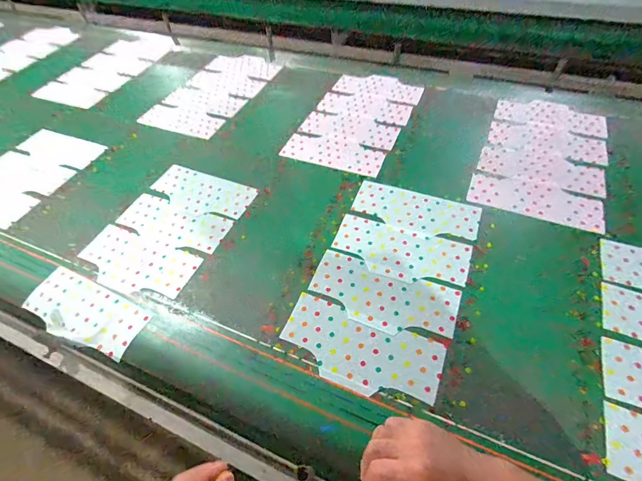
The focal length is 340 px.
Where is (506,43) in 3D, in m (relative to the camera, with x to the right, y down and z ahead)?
(0.731, -0.777, 1.329)

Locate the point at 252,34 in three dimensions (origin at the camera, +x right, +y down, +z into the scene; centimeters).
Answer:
(-31.4, -94.3, 154.5)

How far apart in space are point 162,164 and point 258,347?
0.648 meters

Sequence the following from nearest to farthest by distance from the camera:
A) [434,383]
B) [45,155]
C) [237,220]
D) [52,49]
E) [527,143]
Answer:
1. [434,383]
2. [237,220]
3. [527,143]
4. [45,155]
5. [52,49]

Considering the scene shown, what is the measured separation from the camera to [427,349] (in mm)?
602

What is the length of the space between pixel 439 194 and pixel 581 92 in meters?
0.775

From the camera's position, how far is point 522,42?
1255 mm

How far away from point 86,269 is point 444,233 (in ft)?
2.687

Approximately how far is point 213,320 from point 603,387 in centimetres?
69.0

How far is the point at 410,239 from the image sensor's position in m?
0.757

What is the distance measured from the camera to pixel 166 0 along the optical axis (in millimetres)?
1917

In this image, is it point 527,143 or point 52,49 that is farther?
point 52,49

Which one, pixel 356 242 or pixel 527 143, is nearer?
pixel 356 242

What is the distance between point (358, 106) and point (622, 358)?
3.056ft

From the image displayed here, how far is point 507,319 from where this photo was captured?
2.069 feet

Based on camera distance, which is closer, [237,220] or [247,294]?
[247,294]

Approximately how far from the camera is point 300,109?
3.668 feet

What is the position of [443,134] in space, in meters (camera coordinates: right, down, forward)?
(0.354, -0.306, 0.979)

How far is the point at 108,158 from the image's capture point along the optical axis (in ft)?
3.348

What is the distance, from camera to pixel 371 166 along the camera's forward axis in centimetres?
92.1

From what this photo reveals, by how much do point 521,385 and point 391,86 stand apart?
101.1 cm

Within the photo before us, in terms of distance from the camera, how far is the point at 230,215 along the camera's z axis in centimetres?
83.8

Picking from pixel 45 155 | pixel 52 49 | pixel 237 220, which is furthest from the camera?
pixel 52 49
